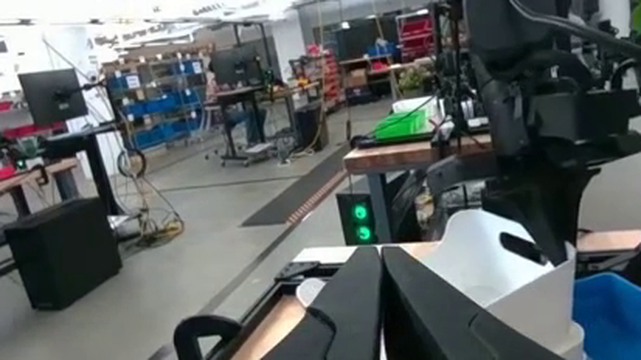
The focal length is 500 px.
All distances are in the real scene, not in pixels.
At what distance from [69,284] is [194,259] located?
0.770 metres

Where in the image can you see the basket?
[506, 273]

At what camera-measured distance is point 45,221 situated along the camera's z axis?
308.9 cm

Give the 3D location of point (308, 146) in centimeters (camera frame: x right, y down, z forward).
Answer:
(-13.7, -38.0, 576.2)

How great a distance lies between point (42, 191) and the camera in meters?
3.556

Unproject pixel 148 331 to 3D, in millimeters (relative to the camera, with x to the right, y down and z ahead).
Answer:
(-888, 782, 2615)

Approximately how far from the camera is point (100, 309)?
2.995m

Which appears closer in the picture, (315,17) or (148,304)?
(148,304)

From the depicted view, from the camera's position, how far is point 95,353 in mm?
2494

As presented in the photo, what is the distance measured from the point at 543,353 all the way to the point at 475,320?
0.035ft

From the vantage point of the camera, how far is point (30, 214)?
10.812 feet

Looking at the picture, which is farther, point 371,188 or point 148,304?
point 148,304

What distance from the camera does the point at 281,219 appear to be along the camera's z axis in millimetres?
3896

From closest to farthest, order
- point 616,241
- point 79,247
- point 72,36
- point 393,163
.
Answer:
point 616,241 < point 393,163 < point 79,247 < point 72,36

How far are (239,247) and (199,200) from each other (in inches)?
60.09

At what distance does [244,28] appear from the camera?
5.715m

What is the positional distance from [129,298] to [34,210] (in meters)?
1.280

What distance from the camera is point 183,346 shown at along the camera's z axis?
0.692 m
